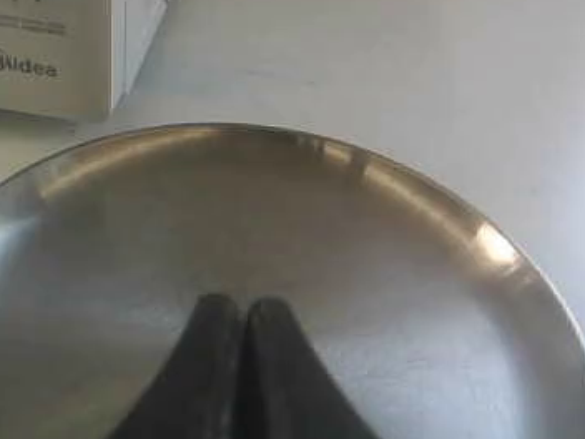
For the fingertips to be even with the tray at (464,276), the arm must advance 208 mm.
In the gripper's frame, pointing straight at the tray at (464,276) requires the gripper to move down.
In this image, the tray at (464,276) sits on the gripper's right.
